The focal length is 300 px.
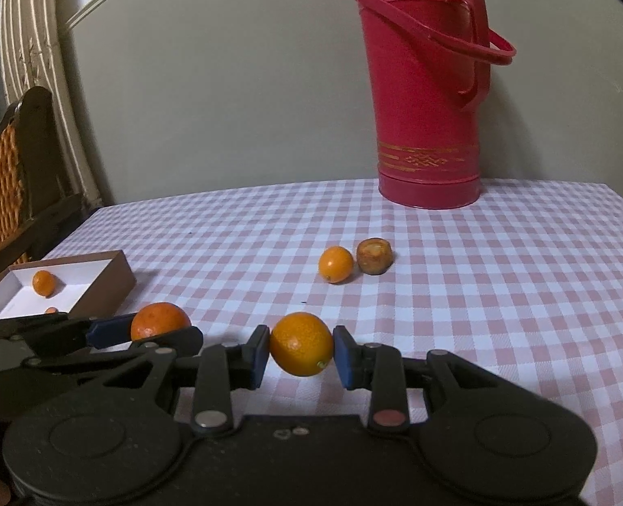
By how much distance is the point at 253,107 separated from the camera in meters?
0.49

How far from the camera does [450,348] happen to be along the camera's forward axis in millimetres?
185

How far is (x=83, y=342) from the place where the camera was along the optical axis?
143 millimetres

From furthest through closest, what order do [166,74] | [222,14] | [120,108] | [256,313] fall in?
[120,108], [166,74], [222,14], [256,313]

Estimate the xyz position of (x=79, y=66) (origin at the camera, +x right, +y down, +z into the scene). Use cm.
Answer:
(-58.4, -48.3, 48.7)

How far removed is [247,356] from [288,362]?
32 millimetres

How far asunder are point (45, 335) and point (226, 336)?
0.14 meters

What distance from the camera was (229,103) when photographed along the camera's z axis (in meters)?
0.49

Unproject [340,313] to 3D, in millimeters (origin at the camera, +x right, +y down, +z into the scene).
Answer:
(23, 47, 234)

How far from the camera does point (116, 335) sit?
0.536ft

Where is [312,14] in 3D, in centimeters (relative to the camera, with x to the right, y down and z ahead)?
(0.5, -38.6, 37.9)

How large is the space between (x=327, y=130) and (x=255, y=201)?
171mm

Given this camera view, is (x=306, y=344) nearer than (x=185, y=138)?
Yes

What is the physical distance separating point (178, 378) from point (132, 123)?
2.234ft

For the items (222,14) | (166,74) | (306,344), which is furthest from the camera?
(166,74)

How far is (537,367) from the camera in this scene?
0.15 metres

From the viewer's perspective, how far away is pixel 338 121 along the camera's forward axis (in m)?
0.47

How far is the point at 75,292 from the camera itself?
311 mm

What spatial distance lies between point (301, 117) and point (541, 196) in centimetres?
41.0

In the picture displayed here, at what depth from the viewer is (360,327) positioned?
0.22m

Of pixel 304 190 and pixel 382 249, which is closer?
pixel 382 249

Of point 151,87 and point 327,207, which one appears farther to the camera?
point 151,87

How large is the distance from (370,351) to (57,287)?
44.8cm
